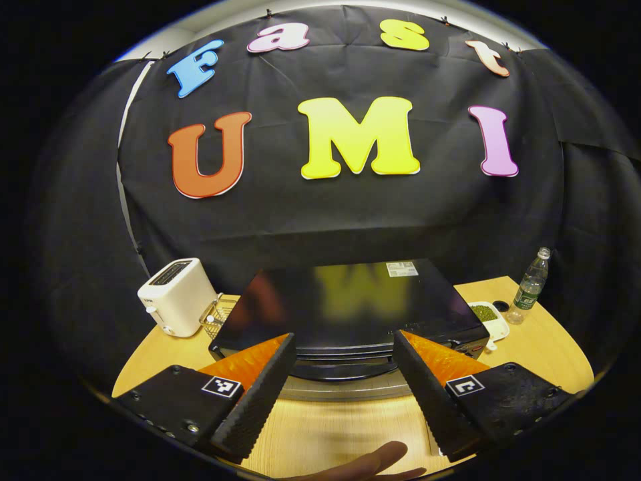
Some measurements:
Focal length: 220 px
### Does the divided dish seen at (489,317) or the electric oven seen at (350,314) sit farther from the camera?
That would be the divided dish.

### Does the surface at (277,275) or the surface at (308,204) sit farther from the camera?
That would be the surface at (308,204).

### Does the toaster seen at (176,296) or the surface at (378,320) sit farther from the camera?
That would be the toaster seen at (176,296).

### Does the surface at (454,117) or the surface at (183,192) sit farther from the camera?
That would be the surface at (183,192).

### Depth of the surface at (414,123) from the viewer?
It's roughly 47.9cm from the lens.

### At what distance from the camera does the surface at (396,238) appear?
That's 56.5cm.

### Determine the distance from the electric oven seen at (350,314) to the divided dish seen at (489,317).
Somewhere around 36.1cm.

